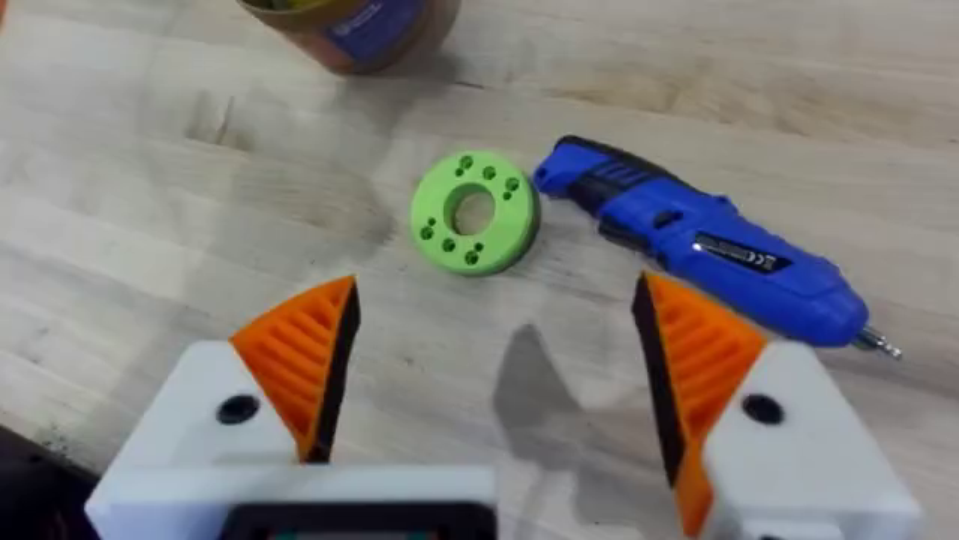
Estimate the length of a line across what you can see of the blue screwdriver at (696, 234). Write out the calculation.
Physical size ≈ 22.4 cm
Edges: (552, 154), (887, 340)
Size in the image = √((887 - 552)² + (340 - 154)²) = 383 px
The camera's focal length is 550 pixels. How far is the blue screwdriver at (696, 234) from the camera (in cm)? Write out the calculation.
Depth = focal length × physical size / size in the image = 550 × 22.4 / 383 = 32.2 cm
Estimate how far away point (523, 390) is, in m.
0.366
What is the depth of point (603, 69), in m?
0.394
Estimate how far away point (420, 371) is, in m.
0.388
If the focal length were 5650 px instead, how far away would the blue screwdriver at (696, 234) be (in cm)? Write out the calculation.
Depth = focal length × physical size / size in the image = 5650 × 22.4 / 383 = 330.4 cm
